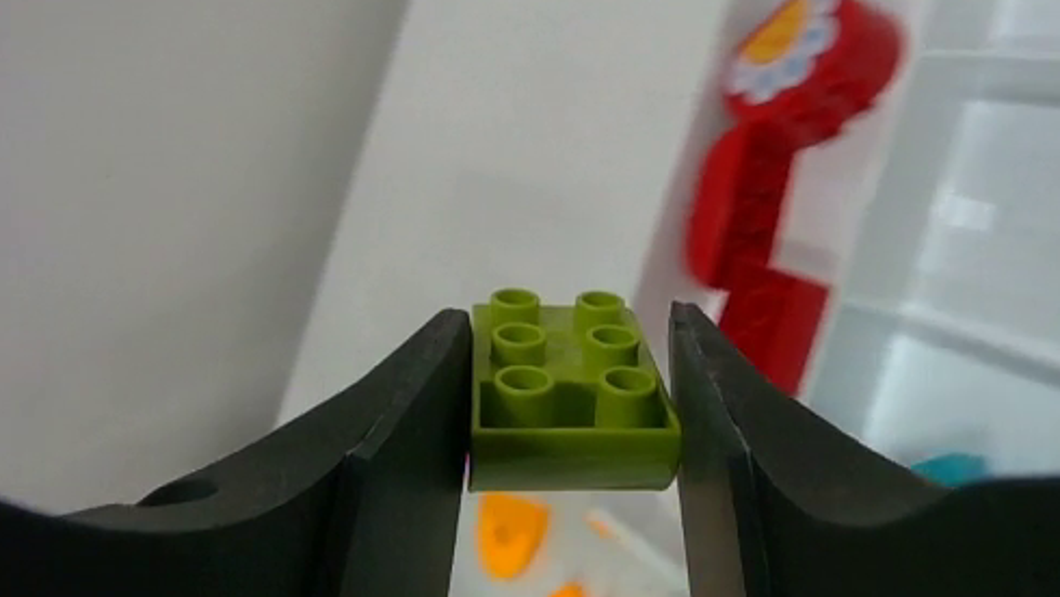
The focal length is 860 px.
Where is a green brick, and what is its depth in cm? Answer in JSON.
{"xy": [572, 414], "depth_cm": 12.5}
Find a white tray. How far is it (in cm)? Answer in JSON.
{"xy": [1048, 232], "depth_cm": 24.9}
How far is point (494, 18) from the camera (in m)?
0.58
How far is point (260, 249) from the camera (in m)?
0.75
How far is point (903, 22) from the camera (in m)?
0.31
